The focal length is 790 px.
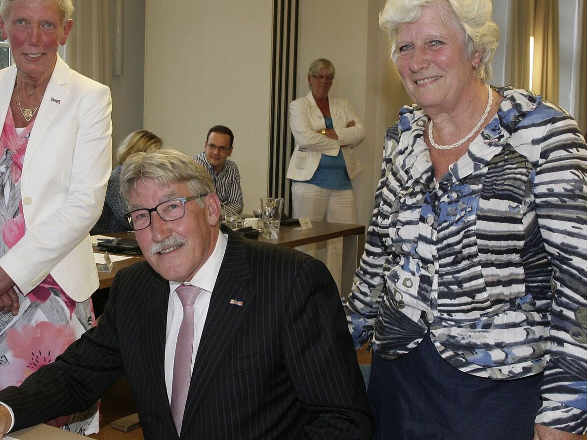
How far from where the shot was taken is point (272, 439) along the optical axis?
168 cm

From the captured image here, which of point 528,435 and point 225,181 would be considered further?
point 225,181

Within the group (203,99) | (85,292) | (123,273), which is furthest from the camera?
(203,99)

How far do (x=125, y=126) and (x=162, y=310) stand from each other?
6044mm

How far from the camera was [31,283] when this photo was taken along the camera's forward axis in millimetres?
2069

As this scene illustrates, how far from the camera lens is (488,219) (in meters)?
1.62

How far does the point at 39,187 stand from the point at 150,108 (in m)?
5.54

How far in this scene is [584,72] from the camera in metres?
12.1

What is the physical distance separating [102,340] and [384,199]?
748mm

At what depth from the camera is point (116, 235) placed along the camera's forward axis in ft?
15.0

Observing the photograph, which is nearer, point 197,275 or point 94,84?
point 197,275

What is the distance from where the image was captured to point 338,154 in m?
6.55

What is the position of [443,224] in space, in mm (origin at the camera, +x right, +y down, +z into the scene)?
(310, 10, 1673)

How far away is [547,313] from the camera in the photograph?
1659mm

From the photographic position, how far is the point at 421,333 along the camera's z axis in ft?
5.57

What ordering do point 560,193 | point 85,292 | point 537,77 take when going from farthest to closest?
point 537,77 > point 85,292 > point 560,193

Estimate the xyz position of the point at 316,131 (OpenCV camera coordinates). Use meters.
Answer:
(0.19, -0.73, 6.50)

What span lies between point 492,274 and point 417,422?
37cm

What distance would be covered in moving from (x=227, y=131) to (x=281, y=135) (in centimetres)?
147

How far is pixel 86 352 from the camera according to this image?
183 cm

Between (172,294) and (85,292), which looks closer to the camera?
(172,294)

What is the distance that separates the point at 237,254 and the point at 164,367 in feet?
0.98

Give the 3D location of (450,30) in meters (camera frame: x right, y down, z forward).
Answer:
(0.33, -0.40, 1.69)
